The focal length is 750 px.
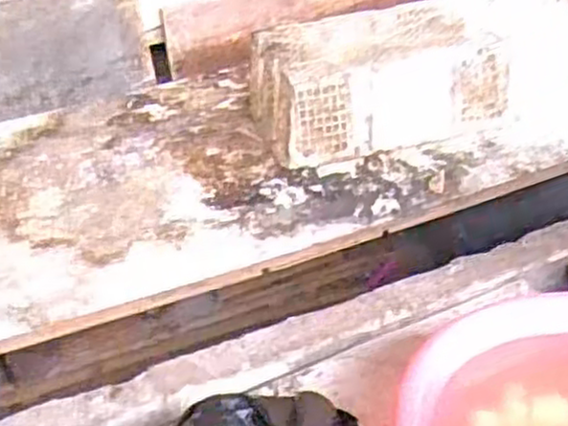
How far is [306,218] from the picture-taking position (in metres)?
1.210

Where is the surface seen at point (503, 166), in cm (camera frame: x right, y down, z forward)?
(37.9, -8.1, 131.5)

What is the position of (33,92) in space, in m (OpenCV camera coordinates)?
(-0.548, -0.264, 1.634)

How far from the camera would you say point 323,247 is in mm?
1125

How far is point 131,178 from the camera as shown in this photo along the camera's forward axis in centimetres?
137.5

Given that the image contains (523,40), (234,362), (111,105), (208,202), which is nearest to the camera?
(234,362)

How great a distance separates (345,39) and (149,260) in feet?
2.278

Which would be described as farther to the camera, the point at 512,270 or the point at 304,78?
the point at 304,78

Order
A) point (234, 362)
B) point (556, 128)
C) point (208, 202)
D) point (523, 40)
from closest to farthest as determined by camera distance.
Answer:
point (234, 362) → point (208, 202) → point (556, 128) → point (523, 40)

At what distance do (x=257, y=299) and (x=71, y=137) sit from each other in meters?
0.646

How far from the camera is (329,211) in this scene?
4.024 ft

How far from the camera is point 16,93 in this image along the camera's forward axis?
63.78 inches

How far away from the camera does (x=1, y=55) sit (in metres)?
1.561

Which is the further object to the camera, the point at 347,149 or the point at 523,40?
the point at 523,40

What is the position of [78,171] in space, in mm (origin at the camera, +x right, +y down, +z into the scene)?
(-387, -77, 1406)

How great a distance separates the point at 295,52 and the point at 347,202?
1.454ft

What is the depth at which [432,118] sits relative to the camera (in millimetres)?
1410

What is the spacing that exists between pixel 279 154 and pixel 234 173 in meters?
0.092

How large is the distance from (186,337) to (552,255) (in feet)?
3.188

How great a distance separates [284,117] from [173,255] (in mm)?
362

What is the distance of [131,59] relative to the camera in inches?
67.20

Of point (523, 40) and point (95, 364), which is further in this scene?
point (523, 40)

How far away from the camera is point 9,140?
5.044ft
